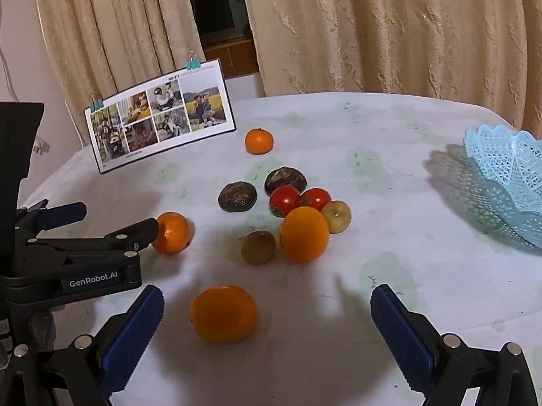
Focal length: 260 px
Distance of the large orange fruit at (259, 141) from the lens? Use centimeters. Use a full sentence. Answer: From the lens, the large orange fruit at (259, 141) is about 33.8 cm away.
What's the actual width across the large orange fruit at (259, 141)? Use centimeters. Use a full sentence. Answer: The real-world width of the large orange fruit at (259, 141) is close to 3.9 cm.
